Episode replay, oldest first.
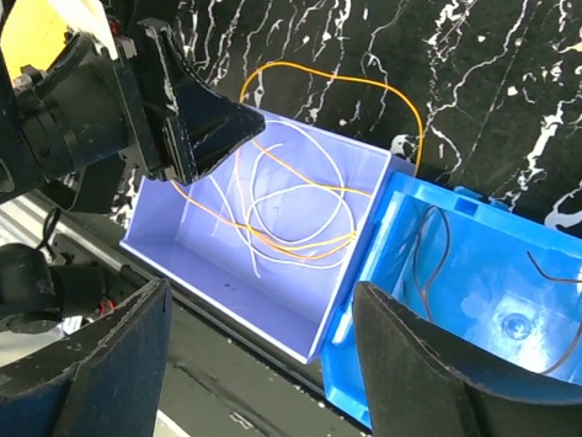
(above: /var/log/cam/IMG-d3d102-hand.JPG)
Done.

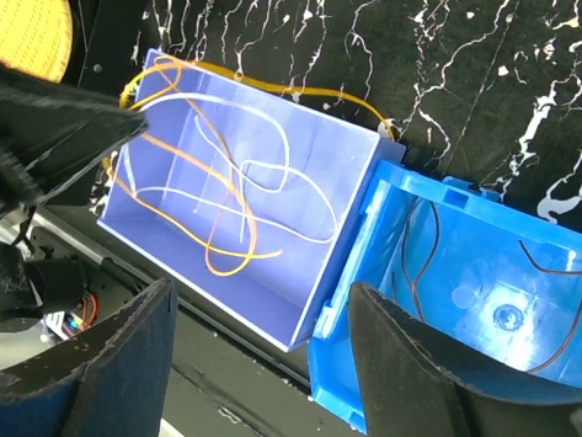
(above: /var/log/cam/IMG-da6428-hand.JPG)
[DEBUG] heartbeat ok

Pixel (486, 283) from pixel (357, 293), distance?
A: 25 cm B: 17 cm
A: 25 cm
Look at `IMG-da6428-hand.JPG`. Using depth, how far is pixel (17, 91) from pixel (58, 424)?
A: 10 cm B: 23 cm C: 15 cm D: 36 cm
B: 23 cm
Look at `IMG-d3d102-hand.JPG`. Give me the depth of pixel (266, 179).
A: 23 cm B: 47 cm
B: 47 cm
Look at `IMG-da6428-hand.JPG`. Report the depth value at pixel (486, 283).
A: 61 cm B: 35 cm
B: 35 cm
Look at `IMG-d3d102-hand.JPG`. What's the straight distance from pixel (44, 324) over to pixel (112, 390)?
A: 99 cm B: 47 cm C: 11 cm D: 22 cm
B: 47 cm
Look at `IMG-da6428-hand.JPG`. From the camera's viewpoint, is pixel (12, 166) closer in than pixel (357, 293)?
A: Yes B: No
B: No
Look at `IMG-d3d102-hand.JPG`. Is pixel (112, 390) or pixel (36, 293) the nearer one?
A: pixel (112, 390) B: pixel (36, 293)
A: pixel (112, 390)
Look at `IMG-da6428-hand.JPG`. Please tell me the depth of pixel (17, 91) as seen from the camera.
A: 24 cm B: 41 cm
A: 24 cm
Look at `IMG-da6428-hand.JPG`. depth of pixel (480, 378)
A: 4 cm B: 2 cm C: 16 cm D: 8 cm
D: 8 cm
